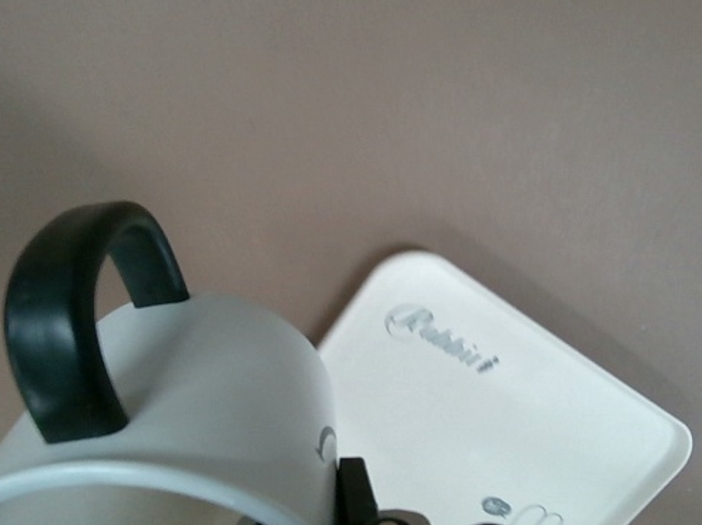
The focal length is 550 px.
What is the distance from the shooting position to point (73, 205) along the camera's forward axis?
32.0 cm

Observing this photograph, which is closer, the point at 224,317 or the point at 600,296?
the point at 224,317

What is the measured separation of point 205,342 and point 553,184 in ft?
0.906

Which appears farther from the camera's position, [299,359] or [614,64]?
[614,64]

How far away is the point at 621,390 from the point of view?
1.308 feet

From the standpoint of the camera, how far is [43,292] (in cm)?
9.5

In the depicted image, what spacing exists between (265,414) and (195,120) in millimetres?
233

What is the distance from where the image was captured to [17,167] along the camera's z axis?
311mm

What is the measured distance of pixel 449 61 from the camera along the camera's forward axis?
0.319 m

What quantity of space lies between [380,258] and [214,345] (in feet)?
0.727

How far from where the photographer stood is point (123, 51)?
300mm

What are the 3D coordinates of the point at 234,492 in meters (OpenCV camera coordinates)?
(-0.021, 0.041, 0.096)

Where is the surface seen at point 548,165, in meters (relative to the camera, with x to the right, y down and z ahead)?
(0.124, -0.060, 0.344)

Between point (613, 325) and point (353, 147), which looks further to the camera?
point (613, 325)

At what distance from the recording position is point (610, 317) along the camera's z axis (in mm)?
381

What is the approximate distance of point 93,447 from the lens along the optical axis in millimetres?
97

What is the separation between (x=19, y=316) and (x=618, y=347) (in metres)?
0.391

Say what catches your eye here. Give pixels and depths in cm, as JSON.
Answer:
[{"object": "cup", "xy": [184, 407], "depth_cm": 11.0}]
